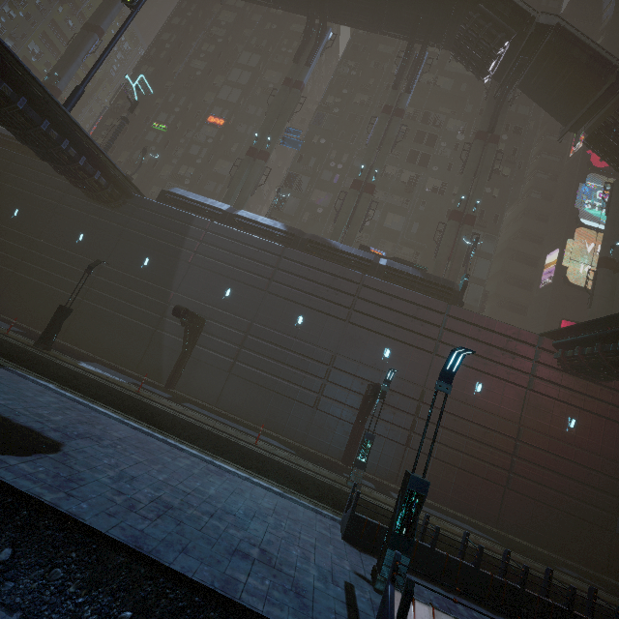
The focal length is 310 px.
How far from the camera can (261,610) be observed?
4922 mm

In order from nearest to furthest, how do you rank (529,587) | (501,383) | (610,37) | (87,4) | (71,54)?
(529,587)
(501,383)
(71,54)
(610,37)
(87,4)

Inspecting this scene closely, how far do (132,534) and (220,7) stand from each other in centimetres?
6246

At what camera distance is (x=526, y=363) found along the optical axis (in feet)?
64.6

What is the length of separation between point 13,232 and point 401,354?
30.0 meters

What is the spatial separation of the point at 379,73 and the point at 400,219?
21039 mm

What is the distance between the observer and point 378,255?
25.8 m

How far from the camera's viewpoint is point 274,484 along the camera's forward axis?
10.6 metres

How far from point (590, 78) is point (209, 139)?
119 feet

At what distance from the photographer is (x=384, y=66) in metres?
40.7

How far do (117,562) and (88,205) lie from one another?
86.4ft

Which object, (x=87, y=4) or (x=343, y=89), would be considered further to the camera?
(x=87, y=4)

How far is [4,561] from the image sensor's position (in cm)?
477

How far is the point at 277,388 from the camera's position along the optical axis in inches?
783

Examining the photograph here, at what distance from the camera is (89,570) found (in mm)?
4906

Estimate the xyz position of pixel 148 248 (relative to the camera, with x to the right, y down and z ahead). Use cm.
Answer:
(-1188, -453, 2283)

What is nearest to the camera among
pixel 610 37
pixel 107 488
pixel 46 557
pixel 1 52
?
pixel 46 557

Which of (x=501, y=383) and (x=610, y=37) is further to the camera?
(x=610, y=37)

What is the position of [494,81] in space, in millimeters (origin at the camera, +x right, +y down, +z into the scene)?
(18393, -22619, 30734)

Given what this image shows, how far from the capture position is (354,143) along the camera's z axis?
37.3 metres

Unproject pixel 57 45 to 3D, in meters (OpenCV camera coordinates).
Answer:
(-46.33, -48.46, 56.91)

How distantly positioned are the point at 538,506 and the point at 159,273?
1112 inches
